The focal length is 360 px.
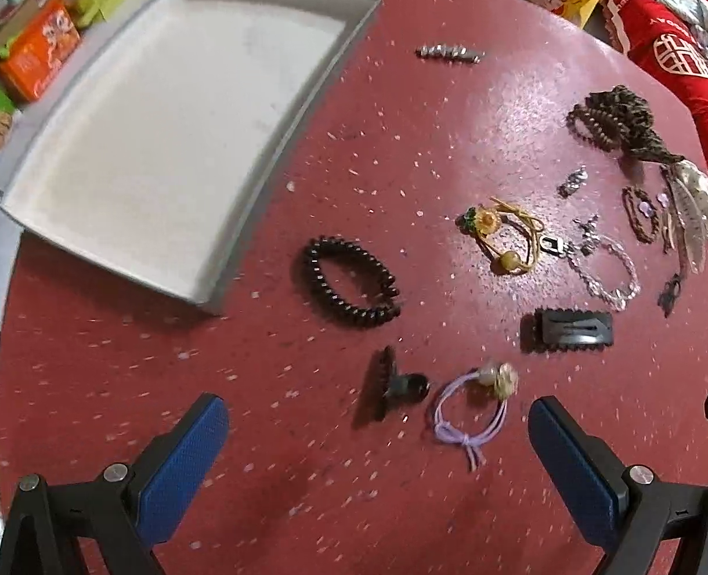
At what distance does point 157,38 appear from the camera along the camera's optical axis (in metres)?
0.237

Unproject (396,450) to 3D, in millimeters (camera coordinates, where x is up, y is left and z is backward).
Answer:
(-96, -24, -195)

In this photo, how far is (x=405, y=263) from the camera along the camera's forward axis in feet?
0.723

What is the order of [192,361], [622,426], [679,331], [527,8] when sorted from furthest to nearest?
[527,8]
[679,331]
[622,426]
[192,361]

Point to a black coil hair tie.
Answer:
(352, 284)

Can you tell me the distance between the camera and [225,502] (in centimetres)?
17.6

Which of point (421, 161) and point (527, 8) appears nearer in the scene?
point (421, 161)

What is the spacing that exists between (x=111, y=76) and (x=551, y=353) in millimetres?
427

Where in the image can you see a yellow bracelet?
(506, 237)

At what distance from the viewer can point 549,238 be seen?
236mm

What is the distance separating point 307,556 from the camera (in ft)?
0.570

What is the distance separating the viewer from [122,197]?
0.671ft

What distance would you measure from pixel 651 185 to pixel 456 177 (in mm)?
251

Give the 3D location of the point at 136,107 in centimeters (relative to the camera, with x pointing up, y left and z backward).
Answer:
(14.3, 17.5, -22.0)

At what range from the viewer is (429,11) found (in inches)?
11.16

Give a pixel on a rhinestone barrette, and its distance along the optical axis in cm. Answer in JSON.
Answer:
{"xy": [448, 53], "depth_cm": 26.3}

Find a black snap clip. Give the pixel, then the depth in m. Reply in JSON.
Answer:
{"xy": [570, 330], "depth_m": 0.216}

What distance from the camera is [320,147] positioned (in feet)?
0.758

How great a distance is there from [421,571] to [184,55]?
1.416 feet

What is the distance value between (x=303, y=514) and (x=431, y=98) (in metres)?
0.309

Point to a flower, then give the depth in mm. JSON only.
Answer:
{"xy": [474, 408], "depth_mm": 205}

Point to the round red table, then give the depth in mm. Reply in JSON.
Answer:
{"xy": [372, 507], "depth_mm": 186}

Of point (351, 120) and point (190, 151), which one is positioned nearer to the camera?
point (190, 151)
